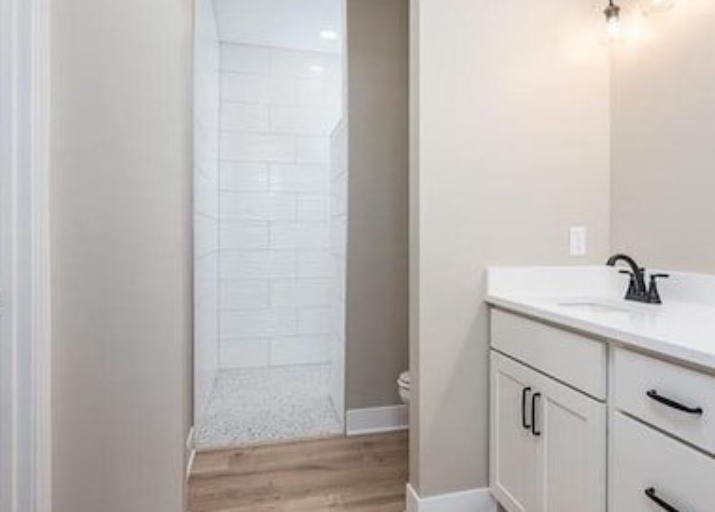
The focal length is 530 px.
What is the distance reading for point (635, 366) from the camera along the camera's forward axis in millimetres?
1148

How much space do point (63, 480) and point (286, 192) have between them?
3.10 meters

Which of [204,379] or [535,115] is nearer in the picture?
[535,115]

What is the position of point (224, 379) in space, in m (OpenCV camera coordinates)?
(-0.97, 0.94, 4.36)

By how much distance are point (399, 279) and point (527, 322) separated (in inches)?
56.6

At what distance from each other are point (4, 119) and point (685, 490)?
79.2 inches

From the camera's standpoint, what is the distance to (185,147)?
2.09 m

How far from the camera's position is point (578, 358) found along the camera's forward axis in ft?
4.51

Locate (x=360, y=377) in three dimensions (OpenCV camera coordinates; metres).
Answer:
(0.04, 0.68, 3.06)

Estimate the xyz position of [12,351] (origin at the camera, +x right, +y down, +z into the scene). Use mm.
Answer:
(-958, 267, 1734)

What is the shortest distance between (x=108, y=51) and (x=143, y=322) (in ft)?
2.84

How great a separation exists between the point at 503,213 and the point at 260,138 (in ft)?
10.0

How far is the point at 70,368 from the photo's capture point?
1853 millimetres

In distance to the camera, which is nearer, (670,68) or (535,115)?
(670,68)

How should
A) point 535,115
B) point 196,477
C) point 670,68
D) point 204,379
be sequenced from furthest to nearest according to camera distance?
point 204,379 > point 196,477 > point 535,115 > point 670,68

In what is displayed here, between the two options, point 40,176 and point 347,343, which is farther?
point 347,343

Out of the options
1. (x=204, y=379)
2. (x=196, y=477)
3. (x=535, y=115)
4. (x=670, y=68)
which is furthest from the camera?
(x=204, y=379)

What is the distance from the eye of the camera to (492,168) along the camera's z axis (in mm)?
1980

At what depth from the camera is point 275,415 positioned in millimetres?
3421

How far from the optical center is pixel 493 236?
6.54 ft

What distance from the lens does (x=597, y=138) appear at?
2.03m

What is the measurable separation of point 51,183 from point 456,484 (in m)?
1.71

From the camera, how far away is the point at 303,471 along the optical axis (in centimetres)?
258
